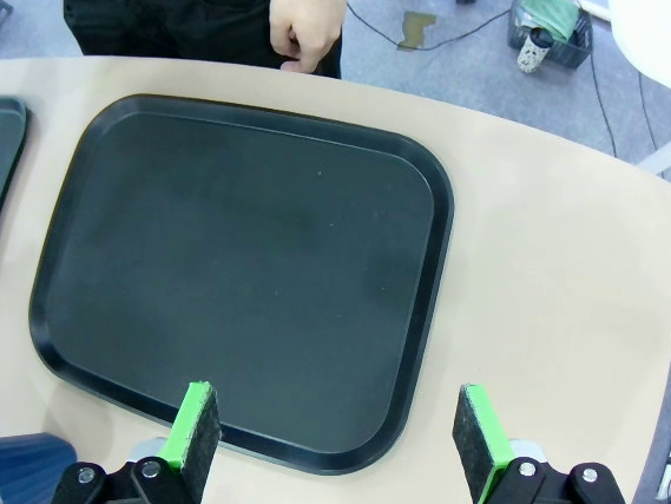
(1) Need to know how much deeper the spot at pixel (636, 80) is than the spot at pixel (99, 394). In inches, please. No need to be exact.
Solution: Seen from the camera, the spot at pixel (636, 80) lies further off than the spot at pixel (99, 394) by about 38 in.
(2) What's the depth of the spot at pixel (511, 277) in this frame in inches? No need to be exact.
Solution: Along the camera's viewing axis, the spot at pixel (511, 277) is 13 in out.
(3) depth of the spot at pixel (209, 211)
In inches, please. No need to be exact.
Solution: The camera's distance to the spot at pixel (209, 211) comes out to 13 in.
